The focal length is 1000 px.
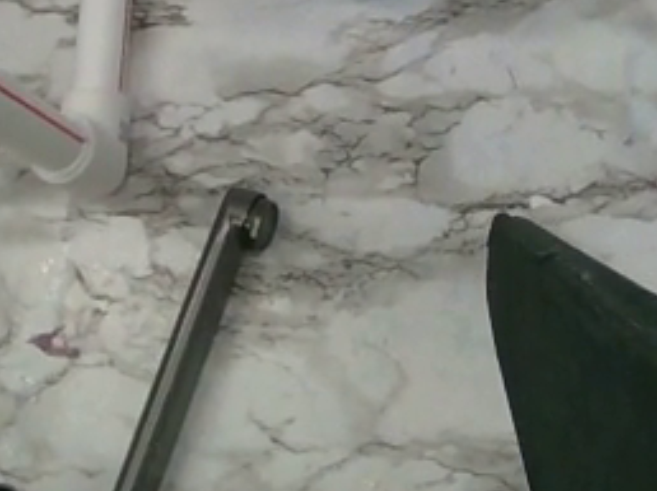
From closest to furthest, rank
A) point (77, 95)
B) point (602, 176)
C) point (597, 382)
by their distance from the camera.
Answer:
point (597, 382) < point (602, 176) < point (77, 95)

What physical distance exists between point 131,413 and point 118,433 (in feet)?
0.035

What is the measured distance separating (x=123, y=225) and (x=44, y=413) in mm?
94

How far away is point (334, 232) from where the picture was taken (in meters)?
0.453

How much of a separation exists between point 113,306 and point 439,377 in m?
0.154

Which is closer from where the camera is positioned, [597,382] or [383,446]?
[597,382]

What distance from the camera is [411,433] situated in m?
0.431

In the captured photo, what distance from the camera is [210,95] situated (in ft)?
1.573

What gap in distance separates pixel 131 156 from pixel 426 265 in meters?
0.153

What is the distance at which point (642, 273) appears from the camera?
0.422m

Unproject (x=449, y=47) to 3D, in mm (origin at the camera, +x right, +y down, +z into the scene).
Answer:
(55, -91, 457)

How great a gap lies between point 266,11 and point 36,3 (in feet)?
0.427

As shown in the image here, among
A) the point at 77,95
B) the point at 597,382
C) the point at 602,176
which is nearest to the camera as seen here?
the point at 597,382

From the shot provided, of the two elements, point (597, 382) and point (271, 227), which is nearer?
point (597, 382)

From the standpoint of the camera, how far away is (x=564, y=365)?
11.9 cm

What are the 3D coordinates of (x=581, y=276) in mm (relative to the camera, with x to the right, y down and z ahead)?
(29, 3, 120)

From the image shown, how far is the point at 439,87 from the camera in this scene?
455 millimetres

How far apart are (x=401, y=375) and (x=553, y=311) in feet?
1.040

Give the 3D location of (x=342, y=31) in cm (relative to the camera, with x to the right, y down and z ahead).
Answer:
(0.7, -10.2, 47.0)

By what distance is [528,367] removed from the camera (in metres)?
0.133

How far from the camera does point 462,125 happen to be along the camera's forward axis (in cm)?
44.9

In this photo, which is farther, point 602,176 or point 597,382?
point 602,176

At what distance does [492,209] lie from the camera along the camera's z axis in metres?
0.440
